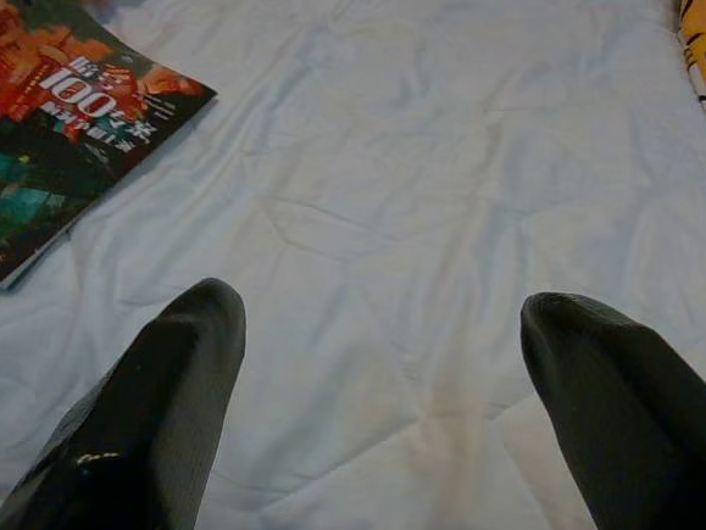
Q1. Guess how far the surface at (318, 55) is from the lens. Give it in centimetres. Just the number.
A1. 44.3

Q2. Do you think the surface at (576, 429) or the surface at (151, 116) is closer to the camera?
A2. surface at (576, 429)

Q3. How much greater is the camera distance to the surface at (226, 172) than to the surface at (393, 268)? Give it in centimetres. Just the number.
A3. 4.3

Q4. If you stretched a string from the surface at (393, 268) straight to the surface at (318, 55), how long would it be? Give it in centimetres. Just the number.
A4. 25.7

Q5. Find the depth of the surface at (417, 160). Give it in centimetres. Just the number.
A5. 34.8

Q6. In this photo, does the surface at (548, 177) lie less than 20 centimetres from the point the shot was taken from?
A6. No.

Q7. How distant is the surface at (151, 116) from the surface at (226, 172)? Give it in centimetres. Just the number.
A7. 6.8

